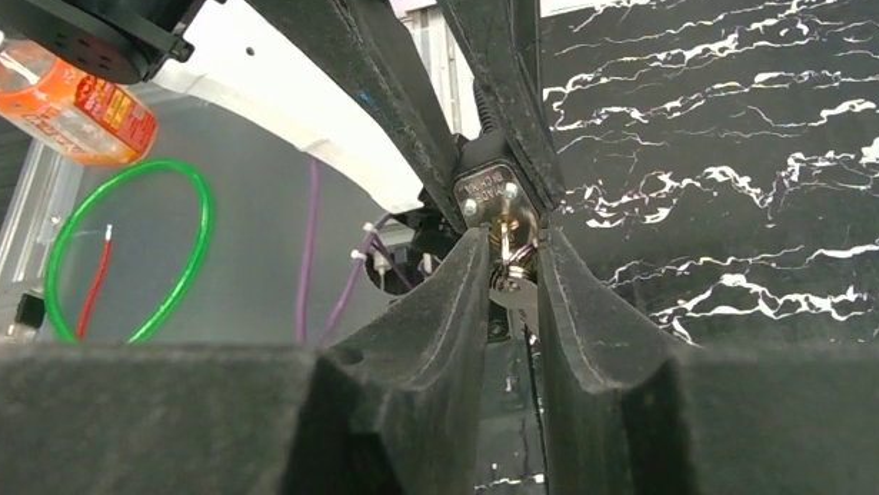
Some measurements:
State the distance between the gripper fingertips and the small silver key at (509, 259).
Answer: That's about 0.5 centimetres.
